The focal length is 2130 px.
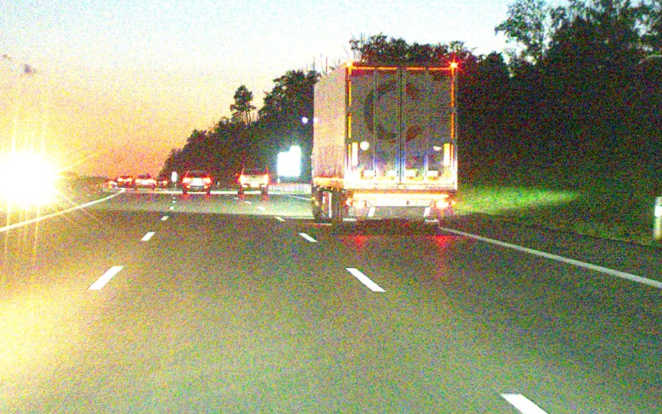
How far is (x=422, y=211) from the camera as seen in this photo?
48.1m

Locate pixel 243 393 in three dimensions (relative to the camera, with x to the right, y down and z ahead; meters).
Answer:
(-0.59, 1.25, 14.33)

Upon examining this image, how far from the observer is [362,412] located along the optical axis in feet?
44.0

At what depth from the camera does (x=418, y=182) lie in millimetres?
48220

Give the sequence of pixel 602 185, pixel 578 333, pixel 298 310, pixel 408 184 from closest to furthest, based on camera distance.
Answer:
pixel 578 333, pixel 298 310, pixel 408 184, pixel 602 185

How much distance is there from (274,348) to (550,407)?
454 centimetres

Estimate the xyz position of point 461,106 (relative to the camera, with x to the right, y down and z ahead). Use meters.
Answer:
(2.94, -2.26, 48.12)

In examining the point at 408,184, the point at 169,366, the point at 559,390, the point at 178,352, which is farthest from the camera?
the point at 408,184

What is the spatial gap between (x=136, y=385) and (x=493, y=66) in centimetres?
3337

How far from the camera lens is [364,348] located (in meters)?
18.2

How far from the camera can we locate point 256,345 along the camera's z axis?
1829cm

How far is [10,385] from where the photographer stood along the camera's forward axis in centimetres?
1477

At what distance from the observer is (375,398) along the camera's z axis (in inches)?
562

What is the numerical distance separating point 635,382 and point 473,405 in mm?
2079

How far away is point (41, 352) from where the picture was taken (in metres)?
17.4

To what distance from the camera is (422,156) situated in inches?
1894

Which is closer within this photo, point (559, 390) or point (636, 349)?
point (559, 390)

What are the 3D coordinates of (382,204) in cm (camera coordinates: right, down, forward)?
(116, -5, 4818)

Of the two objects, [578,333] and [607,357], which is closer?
[607,357]

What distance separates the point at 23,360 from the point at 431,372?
324 centimetres

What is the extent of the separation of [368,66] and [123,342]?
29.5 metres

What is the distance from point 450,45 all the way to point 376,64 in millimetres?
1724

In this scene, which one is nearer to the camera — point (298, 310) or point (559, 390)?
point (559, 390)
